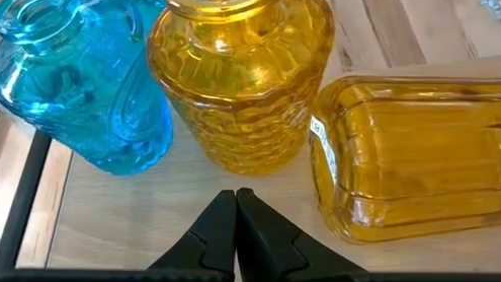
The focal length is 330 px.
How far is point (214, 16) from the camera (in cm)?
10.6
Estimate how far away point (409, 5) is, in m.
0.403
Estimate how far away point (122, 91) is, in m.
0.142
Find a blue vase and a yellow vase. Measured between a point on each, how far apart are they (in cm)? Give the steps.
Blue vase: at (71, 80), depth ≈ 12.9 cm
Yellow vase: at (242, 37), depth ≈ 11.3 cm
Difference in the image plane ≈ 6.7 cm
Depth difference = 12.9 − 11.3 = 1.6 cm
Straight-line distance = √(difference in the image plane² + depth difference²) = √(6.7² + 1.6²) = 6.9 cm
